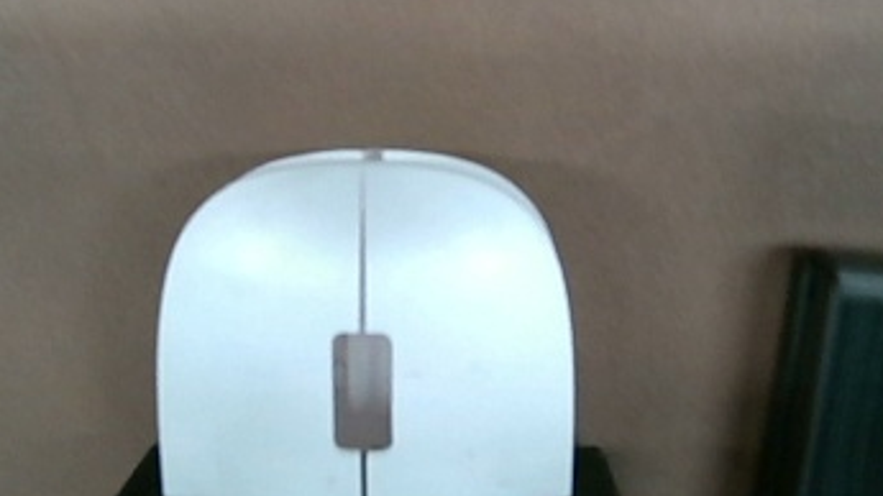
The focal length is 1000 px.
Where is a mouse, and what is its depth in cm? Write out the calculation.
Location: (364, 315)
Edge pixels: (162, 456), (572, 456)
Apparent size = 572 - 162 = 410 px
Real size ≈ 5.7 cm
Distance = focal length · real size / apparent size = 1000 · 5.7 / 410 = 13.9 cm
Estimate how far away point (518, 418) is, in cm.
13.6
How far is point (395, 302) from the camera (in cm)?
13.4
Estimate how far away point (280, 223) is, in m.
0.133
